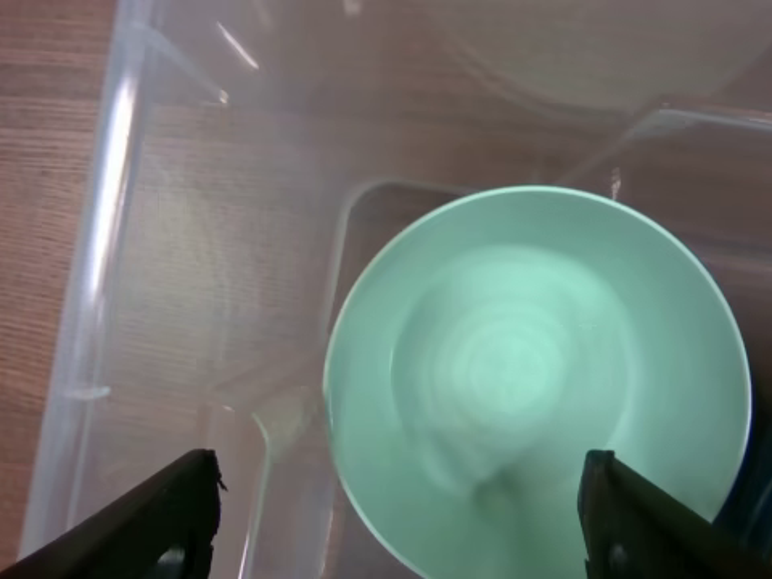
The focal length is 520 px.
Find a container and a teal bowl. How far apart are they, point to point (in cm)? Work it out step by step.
Container: at (307, 118), depth ≈ 21.8 cm
Teal bowl: at (536, 340), depth ≈ 18.5 cm
Offset across the image ≈ 12.5 cm
Depth offset = 21.8 - 18.5 = 3.3 cm
Distance = sqrt(offset across the image^2 + depth offset^2) = sqrt(12.5^2 + 3.3^2) = 12.9 cm
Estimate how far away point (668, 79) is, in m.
0.21
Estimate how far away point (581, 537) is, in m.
0.17
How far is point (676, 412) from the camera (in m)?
0.16
